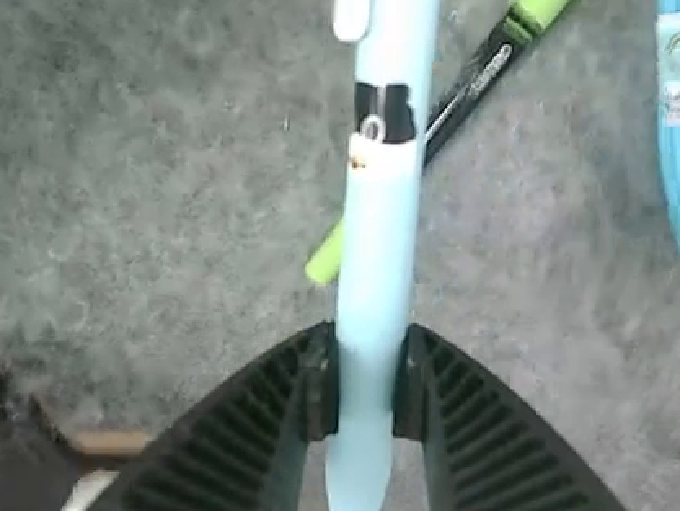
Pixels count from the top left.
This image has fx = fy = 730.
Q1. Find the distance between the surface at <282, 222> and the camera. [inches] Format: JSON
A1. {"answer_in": 9.1}

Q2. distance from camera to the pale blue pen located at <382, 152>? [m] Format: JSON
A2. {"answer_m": 0.115}

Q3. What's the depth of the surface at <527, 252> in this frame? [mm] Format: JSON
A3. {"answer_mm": 230}

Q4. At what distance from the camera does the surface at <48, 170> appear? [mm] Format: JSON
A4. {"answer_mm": 231}

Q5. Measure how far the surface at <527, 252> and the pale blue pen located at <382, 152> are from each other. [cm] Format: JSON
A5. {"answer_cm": 12.8}

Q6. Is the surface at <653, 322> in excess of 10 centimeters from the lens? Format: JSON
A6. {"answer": true}

